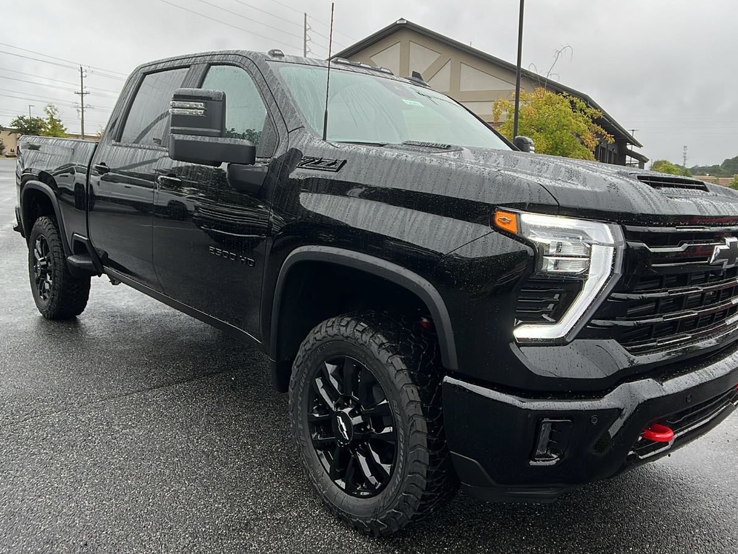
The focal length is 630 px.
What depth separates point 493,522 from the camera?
2.59m

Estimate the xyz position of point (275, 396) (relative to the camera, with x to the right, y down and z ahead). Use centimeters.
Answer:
(-57, 73, 388)

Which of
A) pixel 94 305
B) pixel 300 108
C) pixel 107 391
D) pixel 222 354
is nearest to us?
pixel 300 108

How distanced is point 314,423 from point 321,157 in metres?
1.08

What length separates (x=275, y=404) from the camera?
12.3 ft

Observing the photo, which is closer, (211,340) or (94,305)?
(211,340)

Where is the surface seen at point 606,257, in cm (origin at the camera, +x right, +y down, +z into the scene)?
(72, -6, 189)

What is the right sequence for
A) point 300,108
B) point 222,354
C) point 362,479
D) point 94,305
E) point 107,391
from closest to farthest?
point 362,479
point 300,108
point 107,391
point 222,354
point 94,305

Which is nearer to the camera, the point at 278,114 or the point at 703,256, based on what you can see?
the point at 703,256

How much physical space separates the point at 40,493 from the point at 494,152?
93.5 inches

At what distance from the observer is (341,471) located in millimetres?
2507

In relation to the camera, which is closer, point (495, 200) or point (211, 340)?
point (495, 200)

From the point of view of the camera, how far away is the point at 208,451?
3120mm

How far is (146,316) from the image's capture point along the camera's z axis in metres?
5.75

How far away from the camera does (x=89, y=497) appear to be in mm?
2677

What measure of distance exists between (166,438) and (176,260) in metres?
0.93

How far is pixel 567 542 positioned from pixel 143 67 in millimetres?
3859

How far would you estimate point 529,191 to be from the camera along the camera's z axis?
1921 millimetres

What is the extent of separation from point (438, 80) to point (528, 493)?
89.5 ft

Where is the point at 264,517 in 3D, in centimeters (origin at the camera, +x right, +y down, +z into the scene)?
(-42, 97, 257)

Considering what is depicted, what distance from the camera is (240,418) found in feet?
11.6

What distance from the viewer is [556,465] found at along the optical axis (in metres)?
1.95

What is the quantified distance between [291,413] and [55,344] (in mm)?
2856
